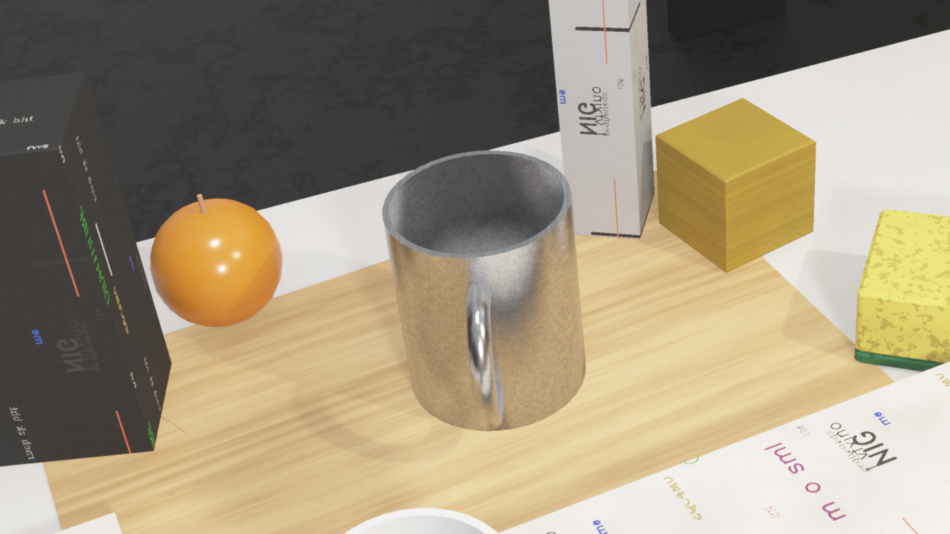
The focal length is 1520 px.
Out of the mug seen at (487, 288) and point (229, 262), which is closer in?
the mug seen at (487, 288)
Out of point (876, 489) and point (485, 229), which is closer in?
point (876, 489)
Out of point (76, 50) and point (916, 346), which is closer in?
point (916, 346)
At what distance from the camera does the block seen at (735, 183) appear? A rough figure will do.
0.72 m
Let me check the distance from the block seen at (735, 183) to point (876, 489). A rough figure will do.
0.18 m
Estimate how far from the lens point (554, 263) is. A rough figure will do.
0.64 m
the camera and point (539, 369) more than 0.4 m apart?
yes
